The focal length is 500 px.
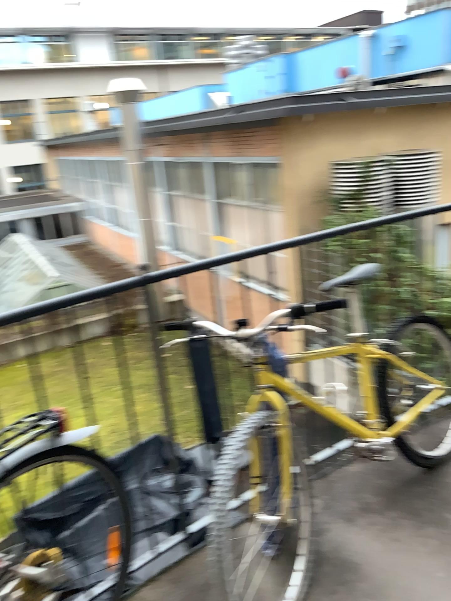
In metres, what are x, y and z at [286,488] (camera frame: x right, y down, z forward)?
(0.21, 0.67, 1.72)

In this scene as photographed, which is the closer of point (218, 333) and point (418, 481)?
point (218, 333)

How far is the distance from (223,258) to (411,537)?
118 cm

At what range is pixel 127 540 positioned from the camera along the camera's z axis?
5.17 feet

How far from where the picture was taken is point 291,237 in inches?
81.3

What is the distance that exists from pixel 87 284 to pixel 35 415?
40 cm

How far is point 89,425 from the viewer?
4.81 ft

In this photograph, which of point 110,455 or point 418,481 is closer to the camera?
point 110,455

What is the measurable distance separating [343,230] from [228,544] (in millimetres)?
1246

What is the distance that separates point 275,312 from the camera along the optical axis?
1.47m

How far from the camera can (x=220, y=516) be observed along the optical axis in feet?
4.45

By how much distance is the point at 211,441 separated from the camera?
1.54 m

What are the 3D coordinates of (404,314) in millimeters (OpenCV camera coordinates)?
(771, 89, 2150)

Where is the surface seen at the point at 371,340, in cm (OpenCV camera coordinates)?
(59, 19, 202)

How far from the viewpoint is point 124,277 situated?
5.13 feet

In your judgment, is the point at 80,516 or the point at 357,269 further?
the point at 357,269

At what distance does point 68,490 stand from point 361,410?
1.20 meters

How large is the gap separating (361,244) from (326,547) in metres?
1.15

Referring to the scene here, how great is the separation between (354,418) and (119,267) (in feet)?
3.85

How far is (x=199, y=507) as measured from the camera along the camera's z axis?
130cm

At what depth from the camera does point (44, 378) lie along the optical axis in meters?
1.40
